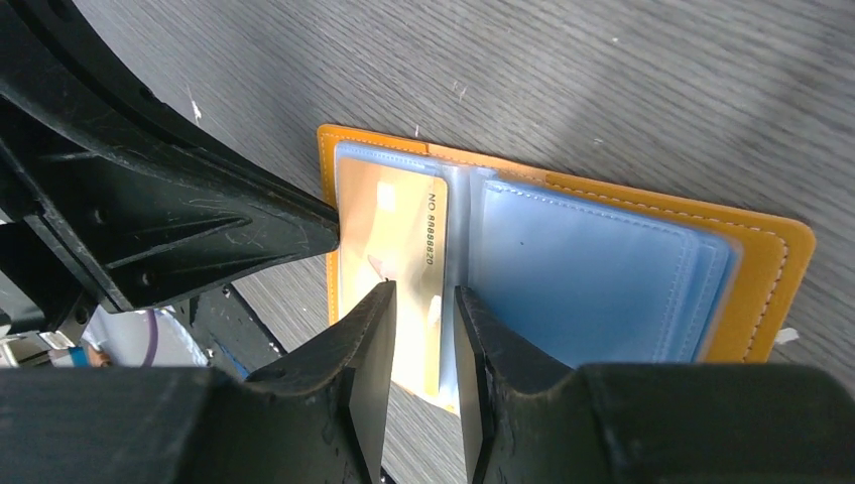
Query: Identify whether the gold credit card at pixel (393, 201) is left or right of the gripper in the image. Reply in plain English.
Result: Looks like left.
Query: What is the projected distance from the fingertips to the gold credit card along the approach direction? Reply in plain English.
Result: Something like 3.0 cm.
